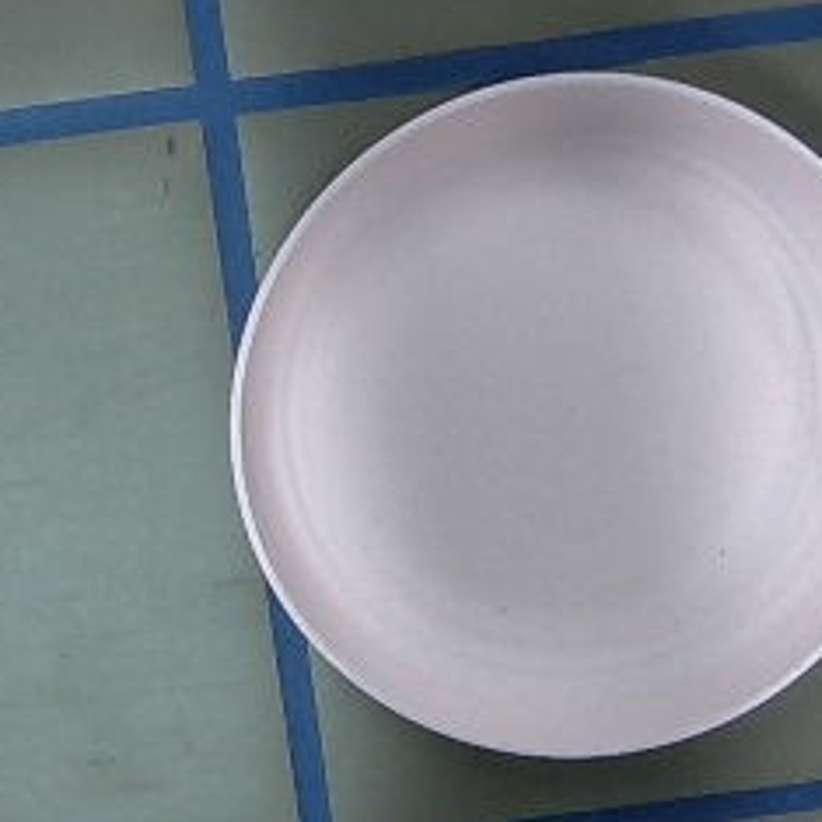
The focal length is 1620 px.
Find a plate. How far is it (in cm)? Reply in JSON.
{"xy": [585, 417], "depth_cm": 48.3}
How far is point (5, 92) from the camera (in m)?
0.464
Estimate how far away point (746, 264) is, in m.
0.472
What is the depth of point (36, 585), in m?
0.494
